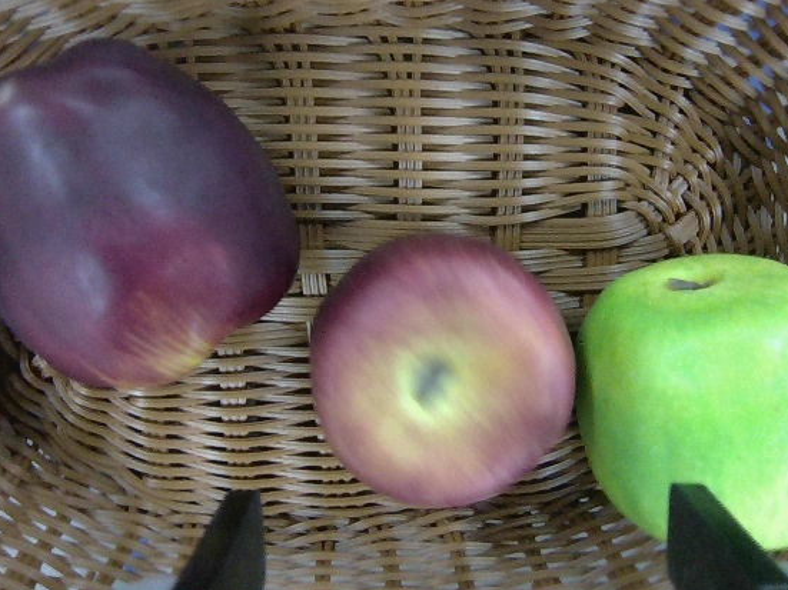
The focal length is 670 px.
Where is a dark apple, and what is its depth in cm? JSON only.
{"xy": [116, 213], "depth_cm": 14.6}
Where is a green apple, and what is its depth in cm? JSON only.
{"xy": [724, 392], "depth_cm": 16.6}
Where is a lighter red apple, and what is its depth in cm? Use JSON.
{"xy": [441, 372], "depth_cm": 16.3}
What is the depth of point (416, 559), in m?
0.23
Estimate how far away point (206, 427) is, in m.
0.23
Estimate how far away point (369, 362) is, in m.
0.17
